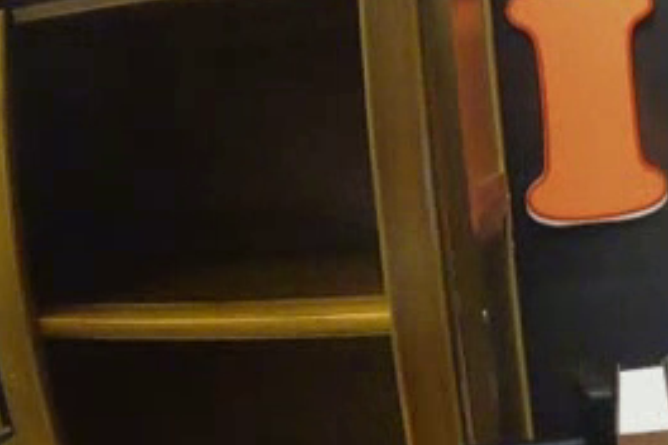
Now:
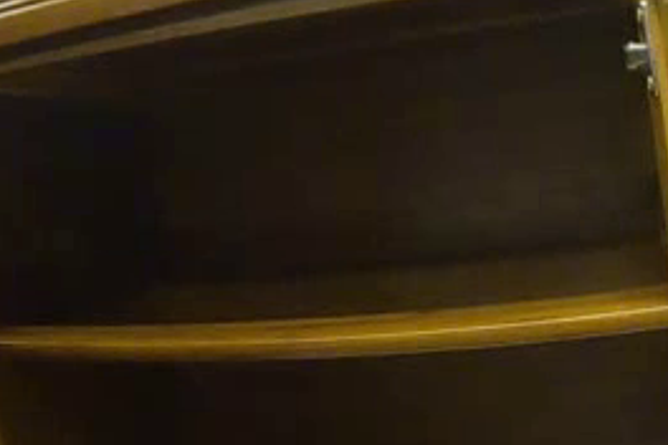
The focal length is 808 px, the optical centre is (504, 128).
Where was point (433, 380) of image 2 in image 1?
[278, 373]
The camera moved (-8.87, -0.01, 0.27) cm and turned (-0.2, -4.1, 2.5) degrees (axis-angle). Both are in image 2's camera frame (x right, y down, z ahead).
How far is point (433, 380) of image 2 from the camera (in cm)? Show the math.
In image 1: (278, 373)
Lens distortion: too large to triangulate
Depth ≈ 76.6 cm
